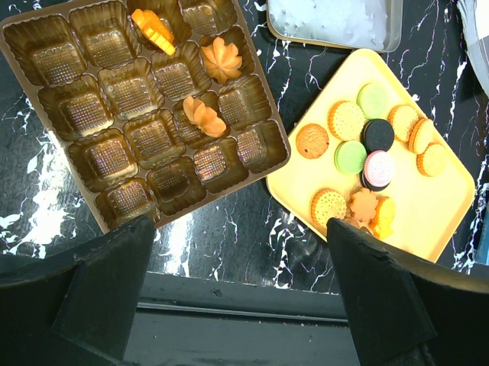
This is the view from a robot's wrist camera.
The fingertips would draw level with the orange flower cookie at pixel (362, 206) after a forward move of 14.3 cm.
The arm's lateral step to align the jaws with the brown tray at pixel (108, 93) is 12.1 cm to the left.
Centering the tool tip on the yellow tray at pixel (432, 205) calls for a sideways translation of 27.7 cm to the right.
